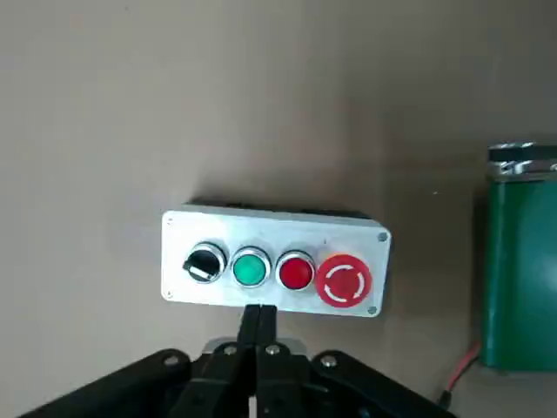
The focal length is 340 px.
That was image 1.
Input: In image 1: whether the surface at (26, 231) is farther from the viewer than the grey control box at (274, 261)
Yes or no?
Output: Yes
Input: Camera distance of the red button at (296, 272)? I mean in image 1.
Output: 9.5 inches, roughly.
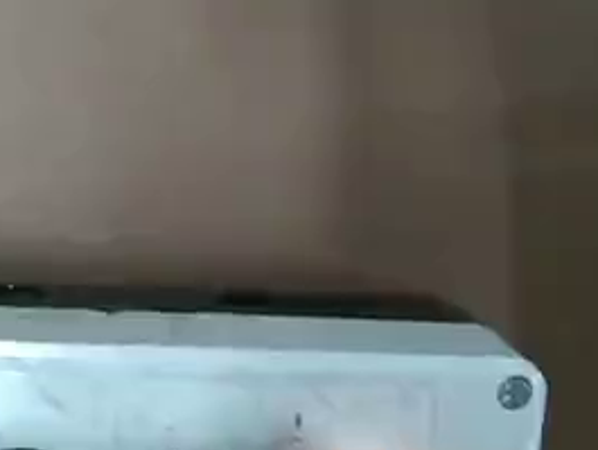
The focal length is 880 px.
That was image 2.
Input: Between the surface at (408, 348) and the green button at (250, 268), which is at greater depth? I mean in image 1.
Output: The surface at (408, 348) is the farther one.
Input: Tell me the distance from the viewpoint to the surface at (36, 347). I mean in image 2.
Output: Close to 6.4 inches.
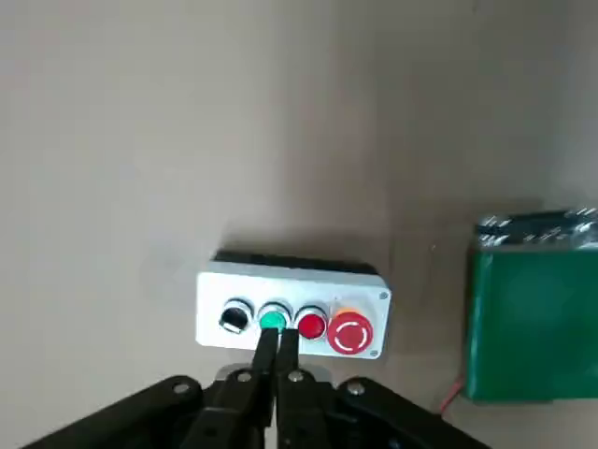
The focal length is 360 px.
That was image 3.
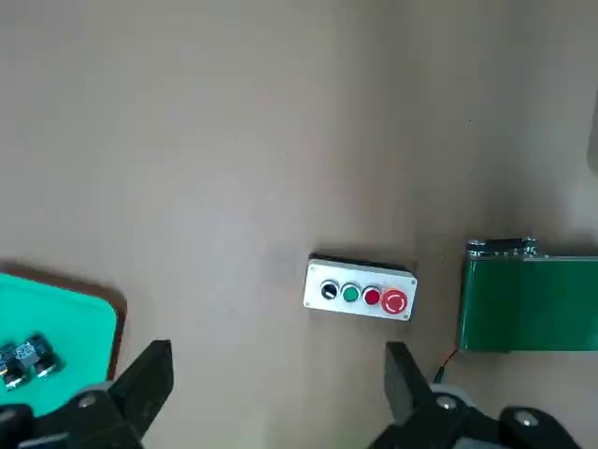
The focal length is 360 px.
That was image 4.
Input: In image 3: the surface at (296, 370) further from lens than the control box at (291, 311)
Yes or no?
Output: No
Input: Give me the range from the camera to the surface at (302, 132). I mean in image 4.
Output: 23.0 inches from the camera.
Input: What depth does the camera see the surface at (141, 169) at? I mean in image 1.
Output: Close to 12.1 inches.
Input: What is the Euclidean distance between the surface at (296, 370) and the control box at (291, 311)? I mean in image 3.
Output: My estimate is 8.2 inches.
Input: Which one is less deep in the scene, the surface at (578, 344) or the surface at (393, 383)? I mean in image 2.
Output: the surface at (393, 383)
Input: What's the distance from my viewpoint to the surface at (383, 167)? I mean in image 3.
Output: About 14.2 inches.
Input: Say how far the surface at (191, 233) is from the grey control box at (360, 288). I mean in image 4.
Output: About 11.7 inches apart.
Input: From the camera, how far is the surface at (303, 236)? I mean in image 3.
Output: About 14.8 inches.
